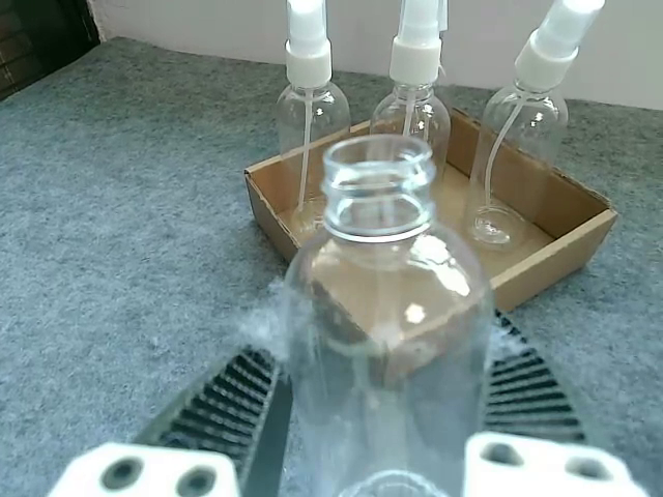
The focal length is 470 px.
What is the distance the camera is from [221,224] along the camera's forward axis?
319 millimetres

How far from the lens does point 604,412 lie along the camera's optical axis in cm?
21.5

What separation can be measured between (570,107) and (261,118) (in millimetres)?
264

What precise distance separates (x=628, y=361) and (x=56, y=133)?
45.5 cm

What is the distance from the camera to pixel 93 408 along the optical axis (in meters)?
0.229

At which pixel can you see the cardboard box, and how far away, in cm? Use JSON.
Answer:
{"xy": [549, 264], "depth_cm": 23.8}

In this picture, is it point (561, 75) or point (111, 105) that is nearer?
point (561, 75)

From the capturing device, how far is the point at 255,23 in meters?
0.463

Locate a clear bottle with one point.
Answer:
(382, 312)

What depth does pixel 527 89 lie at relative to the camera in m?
0.220

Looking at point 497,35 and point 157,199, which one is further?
point 497,35

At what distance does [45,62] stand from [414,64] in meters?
0.481

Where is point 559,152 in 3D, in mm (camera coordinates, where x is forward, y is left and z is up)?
(355, -173, 71)

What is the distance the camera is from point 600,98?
1.307ft

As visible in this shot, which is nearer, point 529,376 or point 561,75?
point 529,376

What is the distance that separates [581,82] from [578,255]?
0.706 ft

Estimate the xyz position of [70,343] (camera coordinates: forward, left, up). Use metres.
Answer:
(0.257, 0.142, -0.053)

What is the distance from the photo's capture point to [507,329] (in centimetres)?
10.6

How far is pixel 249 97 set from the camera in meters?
0.438
